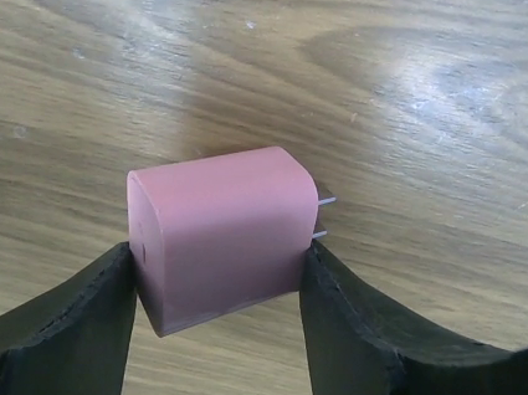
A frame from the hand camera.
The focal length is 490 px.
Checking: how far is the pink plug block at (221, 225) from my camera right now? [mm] 119 mm
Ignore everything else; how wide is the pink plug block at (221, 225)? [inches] 2.0 in
